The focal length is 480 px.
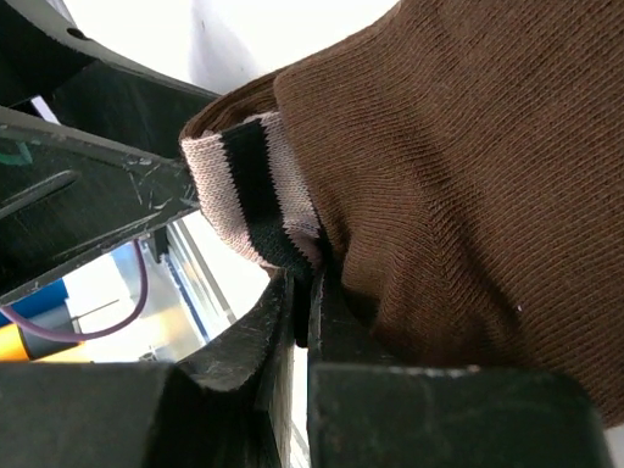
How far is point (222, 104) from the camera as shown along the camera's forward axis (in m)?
0.137

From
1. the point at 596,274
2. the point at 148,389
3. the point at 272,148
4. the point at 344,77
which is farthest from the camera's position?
the point at 272,148

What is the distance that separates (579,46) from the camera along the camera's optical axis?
0.064m

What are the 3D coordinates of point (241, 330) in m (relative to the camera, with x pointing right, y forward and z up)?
(-0.013, 0.093, -0.018)

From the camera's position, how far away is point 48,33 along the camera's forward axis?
6.81 inches

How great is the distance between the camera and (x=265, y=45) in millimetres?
158

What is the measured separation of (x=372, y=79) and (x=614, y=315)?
2.46 inches

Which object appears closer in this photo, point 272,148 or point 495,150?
point 495,150

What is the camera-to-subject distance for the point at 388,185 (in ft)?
0.340

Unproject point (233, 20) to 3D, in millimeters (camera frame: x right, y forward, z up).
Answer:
(-29, 172, 78)

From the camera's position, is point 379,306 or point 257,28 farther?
point 257,28

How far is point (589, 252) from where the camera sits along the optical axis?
0.072m

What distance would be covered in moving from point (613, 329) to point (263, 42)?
0.131 metres

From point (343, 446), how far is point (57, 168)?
131 mm

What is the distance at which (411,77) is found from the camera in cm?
9.2

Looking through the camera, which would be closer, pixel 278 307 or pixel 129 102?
pixel 278 307

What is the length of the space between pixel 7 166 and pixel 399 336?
0.385ft

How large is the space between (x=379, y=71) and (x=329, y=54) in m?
0.014

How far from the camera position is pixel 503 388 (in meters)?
0.032

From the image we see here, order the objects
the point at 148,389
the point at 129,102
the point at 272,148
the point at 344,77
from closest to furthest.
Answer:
the point at 148,389, the point at 344,77, the point at 272,148, the point at 129,102

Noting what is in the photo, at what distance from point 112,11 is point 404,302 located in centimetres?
31.6

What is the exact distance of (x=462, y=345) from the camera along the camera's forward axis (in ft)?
0.314

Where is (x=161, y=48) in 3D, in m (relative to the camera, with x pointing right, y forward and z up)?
(-0.081, 0.256, 0.100)
